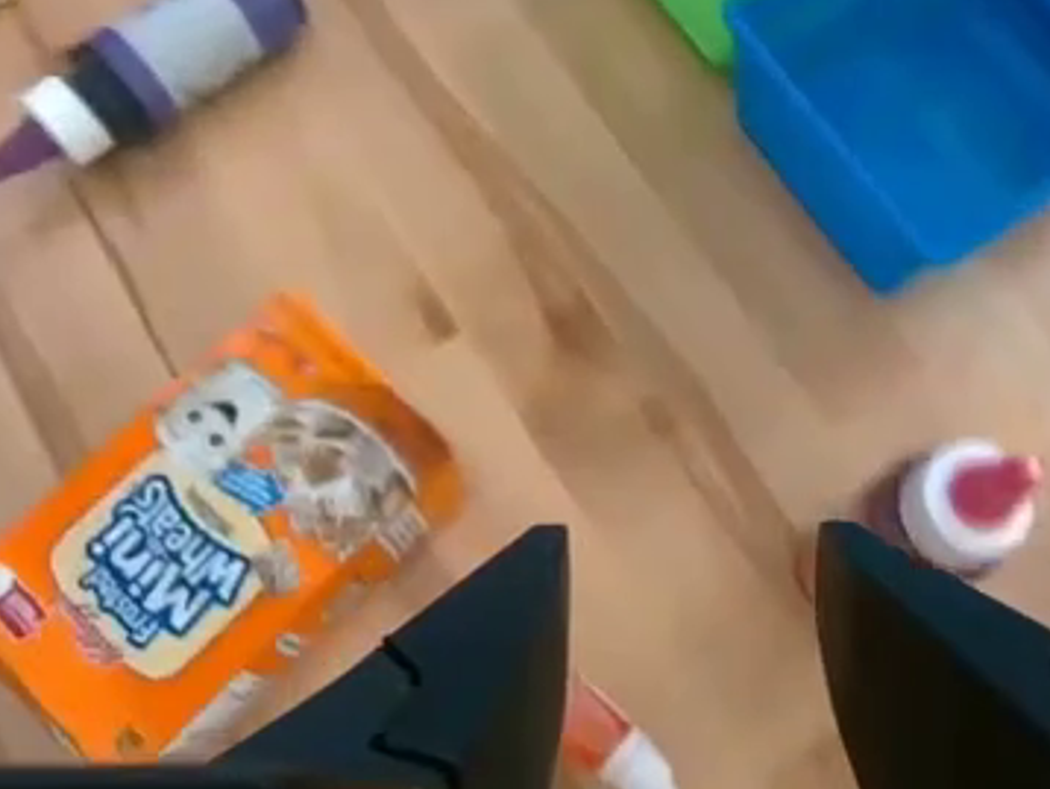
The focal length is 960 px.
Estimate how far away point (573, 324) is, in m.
0.327
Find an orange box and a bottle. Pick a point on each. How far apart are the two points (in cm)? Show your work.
Orange box: at (253, 505), depth ≈ 25.6 cm
Bottle: at (168, 54), depth ≈ 31.4 cm
Difference across the image ≈ 15.3 cm
Depth difference = 31.4 - 25.6 = 5.8 cm
Distance = √(difference across the image² + depth difference²) = √(15.3² + 5.8²) = 16.4 cm
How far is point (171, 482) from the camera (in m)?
0.258
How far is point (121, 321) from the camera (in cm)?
31.3
